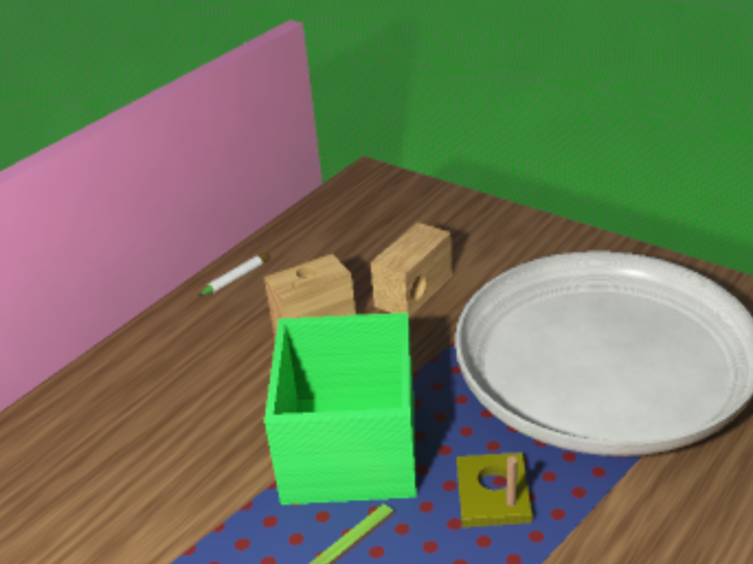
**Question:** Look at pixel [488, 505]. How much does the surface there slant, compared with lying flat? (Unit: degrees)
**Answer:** 2°.

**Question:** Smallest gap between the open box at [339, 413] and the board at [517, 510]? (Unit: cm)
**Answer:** 3.5 centimetres.

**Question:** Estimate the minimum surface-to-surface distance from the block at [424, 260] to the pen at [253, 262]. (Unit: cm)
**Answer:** 14.2 centimetres.

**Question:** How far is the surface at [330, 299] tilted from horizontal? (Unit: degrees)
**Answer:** 90°.

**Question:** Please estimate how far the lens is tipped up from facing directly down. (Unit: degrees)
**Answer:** 55°.

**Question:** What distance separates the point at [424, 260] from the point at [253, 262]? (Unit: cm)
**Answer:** 19.6 centimetres.

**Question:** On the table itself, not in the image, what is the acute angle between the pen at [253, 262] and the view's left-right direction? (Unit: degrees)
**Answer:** 46°.

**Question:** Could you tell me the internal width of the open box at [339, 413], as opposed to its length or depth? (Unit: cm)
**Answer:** 9.7 centimetres.

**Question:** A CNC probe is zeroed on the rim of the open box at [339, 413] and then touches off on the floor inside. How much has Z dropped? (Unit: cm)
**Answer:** 8.7 centimetres.

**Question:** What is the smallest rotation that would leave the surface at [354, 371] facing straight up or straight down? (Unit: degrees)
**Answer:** 90°.

